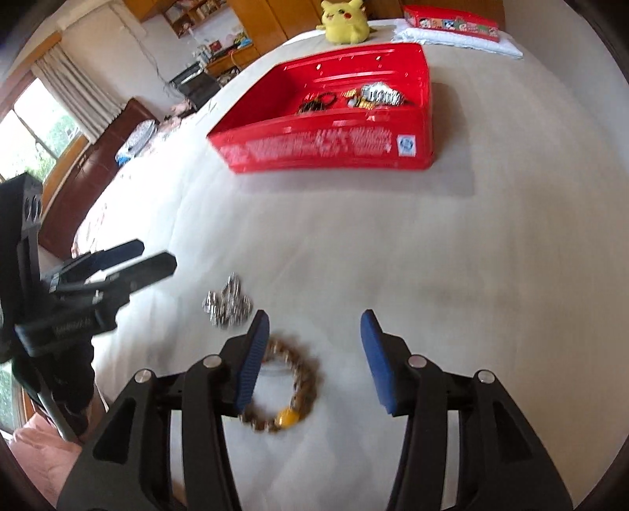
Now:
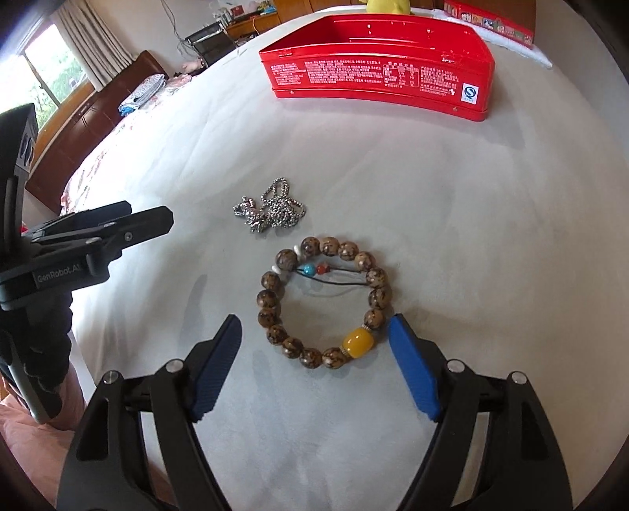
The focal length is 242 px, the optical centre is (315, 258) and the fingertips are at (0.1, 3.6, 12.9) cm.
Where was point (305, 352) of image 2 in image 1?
[253, 420]
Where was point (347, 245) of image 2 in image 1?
[277, 342]
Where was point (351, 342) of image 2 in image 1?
[282, 418]
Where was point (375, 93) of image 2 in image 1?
[317, 160]
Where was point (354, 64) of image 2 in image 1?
[288, 138]
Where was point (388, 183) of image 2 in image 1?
[318, 276]
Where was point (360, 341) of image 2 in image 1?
[288, 418]
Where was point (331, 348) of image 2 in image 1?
[268, 420]
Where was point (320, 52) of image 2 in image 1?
[257, 132]
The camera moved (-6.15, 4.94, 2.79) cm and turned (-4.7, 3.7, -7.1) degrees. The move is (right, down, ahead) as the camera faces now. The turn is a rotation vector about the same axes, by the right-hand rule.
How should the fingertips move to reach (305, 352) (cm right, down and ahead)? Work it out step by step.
Match in image 1: (253, 420)
Lens distortion: too large to triangulate
Depth ~ 11.6 cm
Right of the camera ~ -0.5 cm
Down from the camera ~ 4.8 cm
Offset = (right, down, depth) - fingertips = (-0.5, 4.8, 11.6) - (0.1, 3.6, 12.9) = (-0.6, 1.2, -1.3) cm
Between the fingers? yes
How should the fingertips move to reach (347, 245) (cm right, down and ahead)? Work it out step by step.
Match in image 1: (277, 342)
Lens distortion: small
Corrected for the turn = (277, 342) rotated by (4.7, -3.7, 7.1) degrees = (253, 315)
Shift in x = 253 - 347 = -94 px
Pixels from centre = 253 - 315 = -62 px
Depth = (focal length * move right - pixels from centre * move ahead) / shift = (242 * (-6.15) - (-62) * 2.79) / (-94) = (-1488.3 - (-172.98)) / (-94) = -1315.32 / (-94) = 14.0 cm
Right of the camera = (x - centre x) * depth / focal length = (347 - 315) * 14.0 / 242 = 1.9 cm
Down from the camera = (y - centre y) * depth / focal length = (245 - 258) * 14.0 / 242 = -0.8 cm
Offset = (right, down, depth) - fingertips = (1.9, -0.8, 14.0) - (0.1, 3.6, 12.9) = (1.8, -4.4, 1.1) cm
Between the fingers? no
